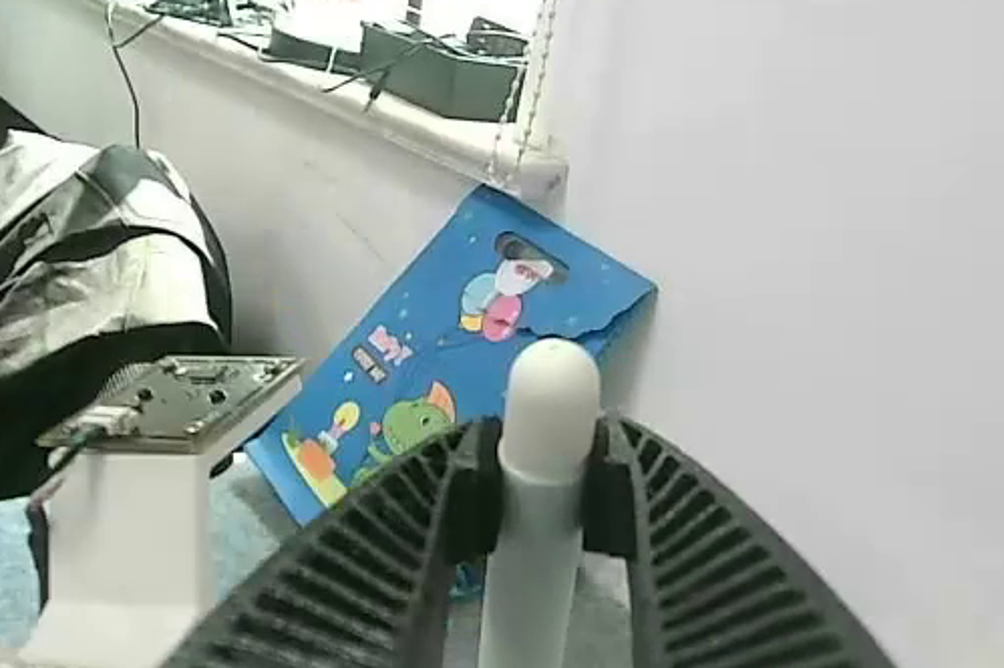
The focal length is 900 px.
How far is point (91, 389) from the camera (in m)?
0.795
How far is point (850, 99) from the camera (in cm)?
50.3
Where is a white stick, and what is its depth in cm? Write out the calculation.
Location: (538, 594)
Edges: (499, 539), (579, 550)
Size in pixels = sqrt((579 - 499)^2 + (550 - 539)^2) = 81 px
Physical size ≈ 1.2 cm
Distance = focal length * physical size / size in pixels = 900 * 1.2 / 81 = 13.3 cm
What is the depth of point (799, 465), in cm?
52.8
